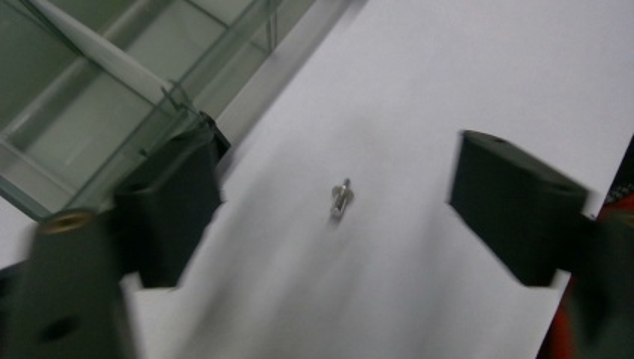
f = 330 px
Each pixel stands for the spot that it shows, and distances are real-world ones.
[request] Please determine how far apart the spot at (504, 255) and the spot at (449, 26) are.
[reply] My estimate is 12.5 cm.
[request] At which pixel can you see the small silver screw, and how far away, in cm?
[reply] (341, 201), 13.2 cm
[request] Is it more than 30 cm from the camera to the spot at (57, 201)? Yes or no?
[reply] no
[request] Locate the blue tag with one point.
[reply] There isn't a blue tag in this view.
